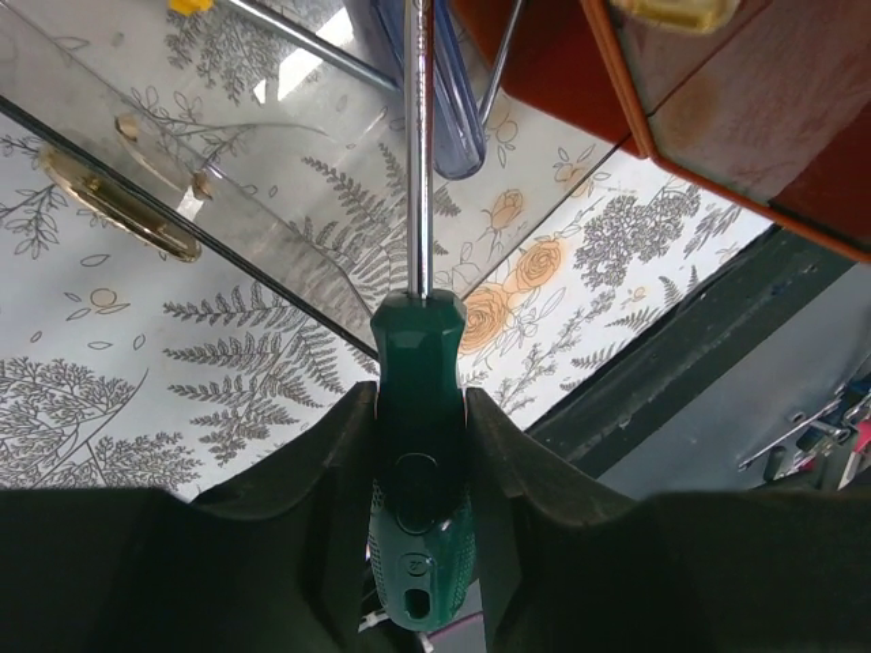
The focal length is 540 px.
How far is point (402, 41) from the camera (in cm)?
15.2
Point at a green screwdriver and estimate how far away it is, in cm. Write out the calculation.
Position in the image: (422, 536)
Endpoints: (373, 315), (464, 315)
Span in pixels = 464 − 373 = 91 px
Physical span ≈ 2.2 cm
Distance from the camera = focal length × physical span ÷ span in pixels = 540 × 2.2 ÷ 91 = 13.1 cm
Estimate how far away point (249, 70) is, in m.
0.157
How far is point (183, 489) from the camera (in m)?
0.240
